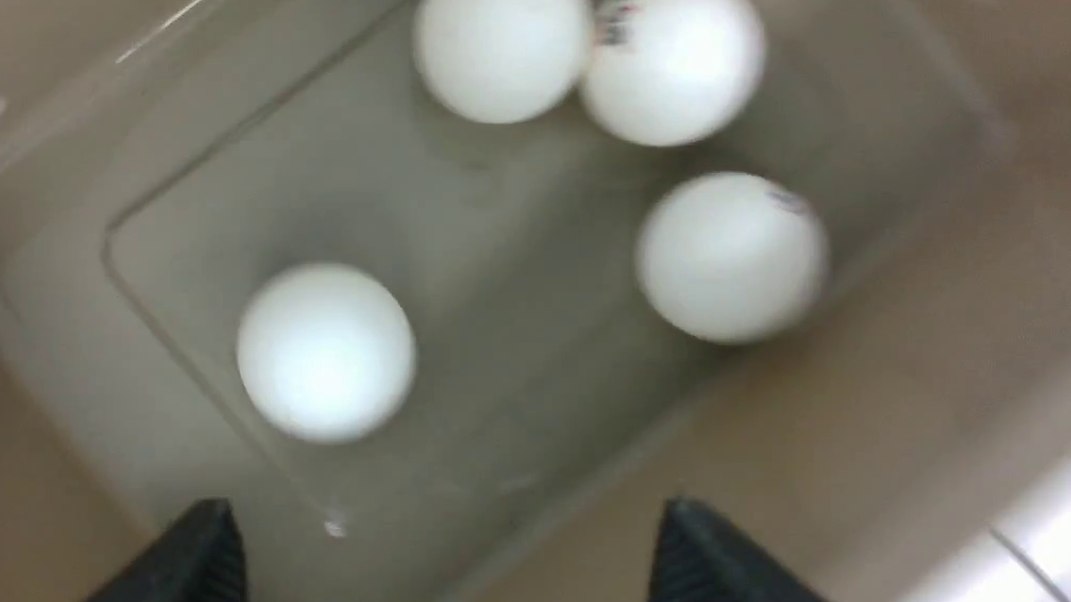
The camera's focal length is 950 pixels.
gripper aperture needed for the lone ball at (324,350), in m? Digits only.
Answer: 0.04
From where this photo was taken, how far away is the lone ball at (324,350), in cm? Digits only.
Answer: 20
